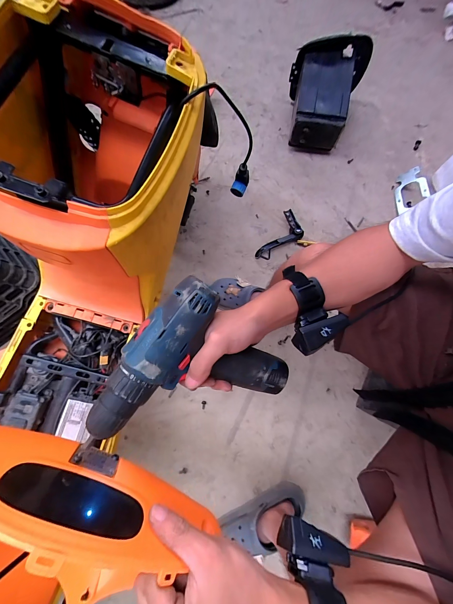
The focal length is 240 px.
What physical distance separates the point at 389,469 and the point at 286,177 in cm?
104.1

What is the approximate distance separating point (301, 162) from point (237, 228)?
46.8cm

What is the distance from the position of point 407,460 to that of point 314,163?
3.683ft

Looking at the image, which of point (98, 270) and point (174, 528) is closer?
point (174, 528)

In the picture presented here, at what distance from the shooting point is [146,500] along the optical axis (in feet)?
0.780

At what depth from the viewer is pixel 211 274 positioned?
2.866ft

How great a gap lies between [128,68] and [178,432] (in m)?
0.805

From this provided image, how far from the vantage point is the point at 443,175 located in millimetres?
1011

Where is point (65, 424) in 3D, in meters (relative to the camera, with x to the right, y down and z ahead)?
(-0.340, 0.259, 0.514)

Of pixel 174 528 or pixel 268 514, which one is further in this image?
pixel 268 514

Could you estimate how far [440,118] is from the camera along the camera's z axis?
106.8 centimetres

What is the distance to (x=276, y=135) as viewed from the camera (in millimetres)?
1166

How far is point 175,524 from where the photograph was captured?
21.7cm

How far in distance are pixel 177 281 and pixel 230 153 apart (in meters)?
0.684

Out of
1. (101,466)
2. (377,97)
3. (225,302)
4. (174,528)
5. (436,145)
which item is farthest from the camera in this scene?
(377,97)

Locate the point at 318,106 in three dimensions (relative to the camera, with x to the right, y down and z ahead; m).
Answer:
(0.363, -0.769, 0.959)

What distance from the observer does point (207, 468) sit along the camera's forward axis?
27.24 inches

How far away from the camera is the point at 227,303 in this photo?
0.798 meters

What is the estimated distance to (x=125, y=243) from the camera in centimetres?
32.4

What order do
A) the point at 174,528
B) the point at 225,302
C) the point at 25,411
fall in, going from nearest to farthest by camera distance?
1. the point at 174,528
2. the point at 25,411
3. the point at 225,302

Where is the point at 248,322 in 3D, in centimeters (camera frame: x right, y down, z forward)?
(2.5, 2.3, 27.5)

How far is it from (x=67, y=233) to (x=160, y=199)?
0.124 metres

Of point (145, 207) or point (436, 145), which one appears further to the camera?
point (436, 145)
